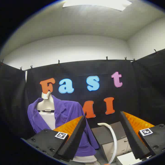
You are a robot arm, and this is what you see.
<question>From where this photo was taken, how far away is the grey box-like cabinet at pixel (112, 140)?</question>
<answer>Approx. 39.6 centimeters.</answer>
<question>Nearer to camera: the surface at (135, 97), or the purple cardigan at pixel (64, 114)?</question>
<answer>The purple cardigan at pixel (64, 114).</answer>
<question>From this vantage point, how far off is the white mannequin torso at pixel (46, 104)?</question>
<answer>Approx. 43.8 centimeters.</answer>
<question>the surface at (154, 100) further from lens than the surface at (89, 30)
Reply YES or NO.</question>
<answer>NO.</answer>
